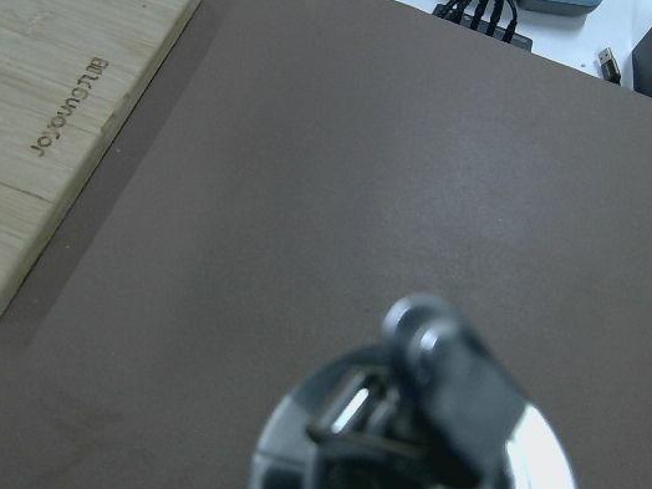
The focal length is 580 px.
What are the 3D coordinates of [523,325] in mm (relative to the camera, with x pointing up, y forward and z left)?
(-44, 309, -106)

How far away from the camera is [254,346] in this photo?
29.1 centimetres

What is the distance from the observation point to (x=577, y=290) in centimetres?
32.0

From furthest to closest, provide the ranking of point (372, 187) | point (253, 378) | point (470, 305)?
point (372, 187) > point (470, 305) > point (253, 378)

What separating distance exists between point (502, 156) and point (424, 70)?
76 millimetres

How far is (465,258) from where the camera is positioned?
0.322 meters

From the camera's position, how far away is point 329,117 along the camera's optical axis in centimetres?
35.0

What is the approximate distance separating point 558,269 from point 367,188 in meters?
0.117

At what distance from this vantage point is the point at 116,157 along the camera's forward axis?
1.068 ft

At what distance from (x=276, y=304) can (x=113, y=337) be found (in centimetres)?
8.2

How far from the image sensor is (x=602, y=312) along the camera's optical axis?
1.037 ft

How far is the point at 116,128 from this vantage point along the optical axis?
1.071ft

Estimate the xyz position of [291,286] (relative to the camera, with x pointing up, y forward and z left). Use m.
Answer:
(-0.022, 0.306, 0.018)

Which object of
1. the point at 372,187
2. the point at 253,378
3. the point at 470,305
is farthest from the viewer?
the point at 372,187

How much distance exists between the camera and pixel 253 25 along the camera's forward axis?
0.373 meters

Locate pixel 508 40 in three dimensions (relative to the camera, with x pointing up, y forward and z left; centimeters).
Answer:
(17.0, 47.5, -15.2)

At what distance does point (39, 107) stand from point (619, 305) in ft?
1.108

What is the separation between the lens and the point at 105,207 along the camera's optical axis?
31.3 centimetres

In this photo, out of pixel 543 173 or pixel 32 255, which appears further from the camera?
pixel 543 173

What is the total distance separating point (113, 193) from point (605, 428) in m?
0.286

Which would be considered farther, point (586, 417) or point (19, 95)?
point (19, 95)

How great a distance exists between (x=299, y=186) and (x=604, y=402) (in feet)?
0.654

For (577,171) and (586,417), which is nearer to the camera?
(586,417)
